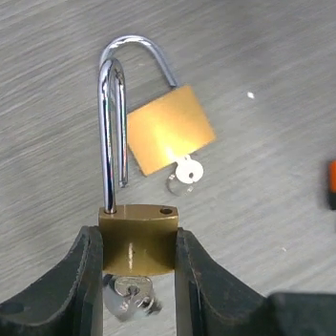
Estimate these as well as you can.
Question: Tell me how far into the scene pixel (242, 38) sits, measured from the camera. Reply in plain English.
Answer: Pixel (242, 38) sits about 32.6 centimetres away.

Question: Find the depth of pixel (21, 29). Reply in plain English.
Answer: 30.1 centimetres or so.

Question: Estimate the camera's range to pixel (256, 263). Reply in plain English.
Answer: 31.9 centimetres from the camera.

Question: What is the distance between the camera and pixel (254, 137)? Reply in plain English.
Answer: 32.3 centimetres, roughly.

Question: How far off is pixel (193, 133) from whoever took this picture? Reply in plain English.
Answer: About 29.8 centimetres from the camera.

Question: Camera distance of pixel (42, 149)? Reply in plain English.
Answer: 29.9 centimetres from the camera.

Question: If you measured straight from pixel (42, 149) to pixel (133, 99) with a ruler, what would you get? Reply in plain English.
Answer: approx 8.5 centimetres

Question: Pixel (133, 99) is how far from the camera? Reply in plain English.
Answer: Its depth is about 31.1 centimetres.

